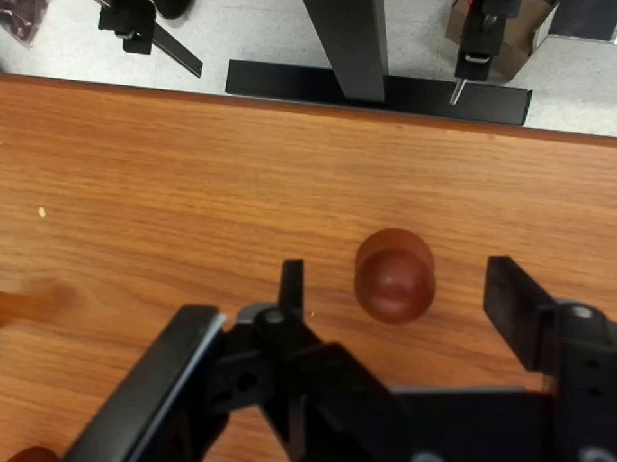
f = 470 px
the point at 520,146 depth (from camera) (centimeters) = 23
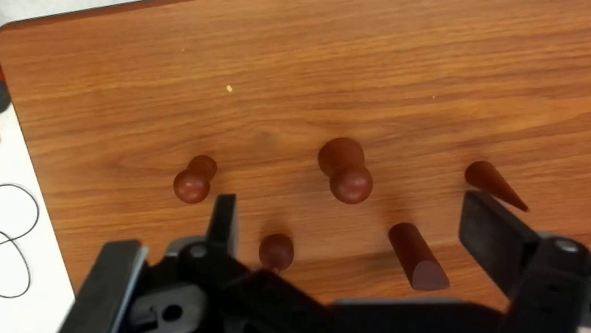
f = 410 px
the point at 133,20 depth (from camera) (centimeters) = 33
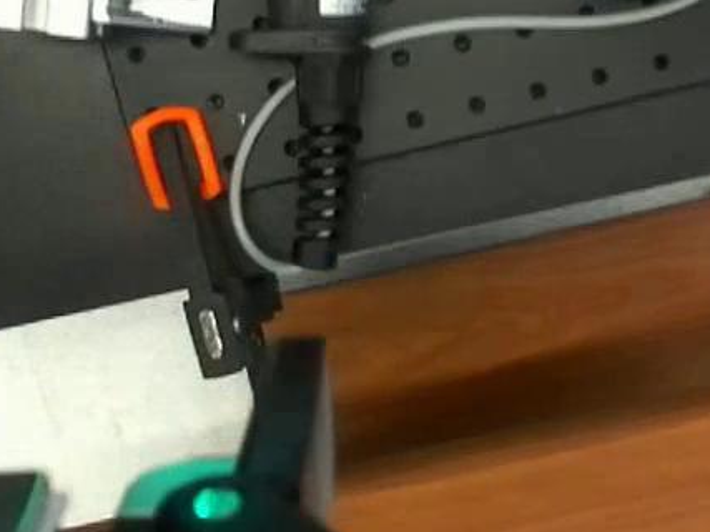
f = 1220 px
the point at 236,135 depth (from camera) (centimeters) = 51
